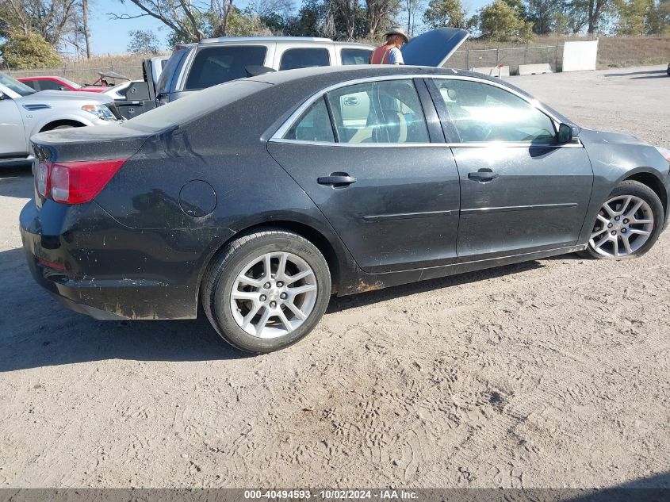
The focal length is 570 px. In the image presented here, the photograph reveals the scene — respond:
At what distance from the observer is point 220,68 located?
291 inches

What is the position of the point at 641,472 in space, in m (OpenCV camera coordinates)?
(1.30, 0.94, 2.41)

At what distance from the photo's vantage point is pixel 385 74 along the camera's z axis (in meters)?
3.78

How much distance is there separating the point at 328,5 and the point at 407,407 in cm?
5294

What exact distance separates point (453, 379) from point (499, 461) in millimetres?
657

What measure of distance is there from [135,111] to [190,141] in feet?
34.4

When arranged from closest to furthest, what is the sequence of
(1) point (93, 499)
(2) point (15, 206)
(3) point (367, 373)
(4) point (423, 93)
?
(1) point (93, 499) → (3) point (367, 373) → (4) point (423, 93) → (2) point (15, 206)

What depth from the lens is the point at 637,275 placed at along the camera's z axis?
4453mm

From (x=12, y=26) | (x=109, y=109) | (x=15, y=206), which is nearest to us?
(x=15, y=206)

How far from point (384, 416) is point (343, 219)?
3.98 feet

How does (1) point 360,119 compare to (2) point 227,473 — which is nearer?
(2) point 227,473

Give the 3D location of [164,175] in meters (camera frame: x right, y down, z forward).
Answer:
(-0.92, -0.41, 3.06)

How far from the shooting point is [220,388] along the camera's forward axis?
10.1 ft

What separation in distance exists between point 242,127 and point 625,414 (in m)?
2.54

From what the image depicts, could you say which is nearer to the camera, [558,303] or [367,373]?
[367,373]

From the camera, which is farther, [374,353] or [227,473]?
[374,353]

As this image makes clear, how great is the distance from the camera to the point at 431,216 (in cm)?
372

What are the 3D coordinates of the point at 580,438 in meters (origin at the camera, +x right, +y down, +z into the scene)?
(1.13, 0.86, 2.62)

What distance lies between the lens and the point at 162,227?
3.06 metres

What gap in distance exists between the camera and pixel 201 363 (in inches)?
132

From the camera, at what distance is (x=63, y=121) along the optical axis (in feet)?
30.3

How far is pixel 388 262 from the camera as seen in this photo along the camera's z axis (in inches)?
146

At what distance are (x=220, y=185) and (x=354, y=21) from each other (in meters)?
51.7
